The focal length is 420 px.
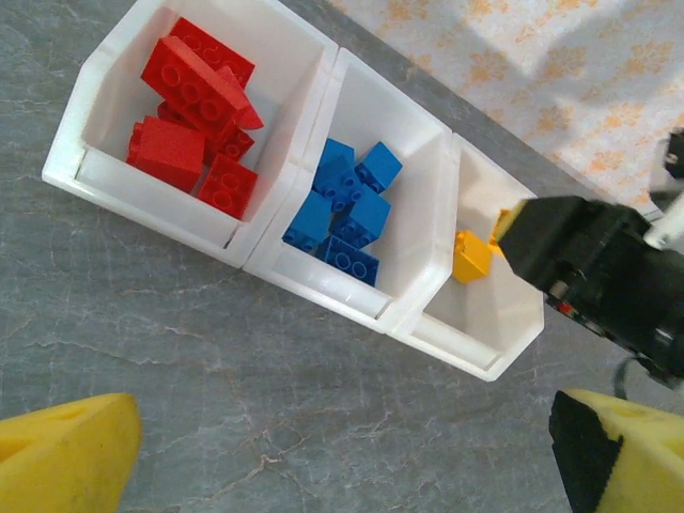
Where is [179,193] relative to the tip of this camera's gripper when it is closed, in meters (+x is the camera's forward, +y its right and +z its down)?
(0.152, -0.093, -0.072)

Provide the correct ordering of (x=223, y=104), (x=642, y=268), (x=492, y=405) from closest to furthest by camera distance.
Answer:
(x=642, y=268) → (x=223, y=104) → (x=492, y=405)

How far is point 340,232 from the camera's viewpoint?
0.34 metres

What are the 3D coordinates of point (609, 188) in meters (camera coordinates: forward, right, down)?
(0.734, 0.481, -0.121)

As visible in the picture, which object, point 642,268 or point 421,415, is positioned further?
point 421,415

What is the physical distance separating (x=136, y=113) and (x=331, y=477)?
0.28m

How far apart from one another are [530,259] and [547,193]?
1.329 feet

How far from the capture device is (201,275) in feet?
0.93

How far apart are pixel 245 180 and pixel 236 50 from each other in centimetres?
11.3

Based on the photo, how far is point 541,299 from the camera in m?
0.36

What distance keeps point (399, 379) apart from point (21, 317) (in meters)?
0.26

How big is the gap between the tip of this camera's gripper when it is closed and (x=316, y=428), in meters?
0.22

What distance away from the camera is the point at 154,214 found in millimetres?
244

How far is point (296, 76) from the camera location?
340 millimetres

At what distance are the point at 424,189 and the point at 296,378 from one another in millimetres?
180

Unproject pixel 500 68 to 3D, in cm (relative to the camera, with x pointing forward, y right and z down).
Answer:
(55.2, 21.7, -24.9)

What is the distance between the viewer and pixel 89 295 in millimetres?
243

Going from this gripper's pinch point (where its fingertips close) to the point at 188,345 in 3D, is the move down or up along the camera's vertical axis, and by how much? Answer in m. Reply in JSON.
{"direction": "down", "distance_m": 0.021}

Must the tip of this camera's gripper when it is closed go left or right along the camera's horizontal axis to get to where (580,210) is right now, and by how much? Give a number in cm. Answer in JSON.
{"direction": "right", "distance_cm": 14.4}

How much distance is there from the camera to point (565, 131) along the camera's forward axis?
0.63 meters

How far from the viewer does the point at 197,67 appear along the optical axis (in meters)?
0.27

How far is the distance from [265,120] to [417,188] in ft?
0.46

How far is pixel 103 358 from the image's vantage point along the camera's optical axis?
9.31 inches

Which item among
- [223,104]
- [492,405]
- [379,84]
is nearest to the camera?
[223,104]

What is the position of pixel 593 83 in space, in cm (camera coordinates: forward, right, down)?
(55.7, 34.3, -23.2)

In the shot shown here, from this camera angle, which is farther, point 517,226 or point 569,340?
point 569,340

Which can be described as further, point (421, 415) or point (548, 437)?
point (548, 437)
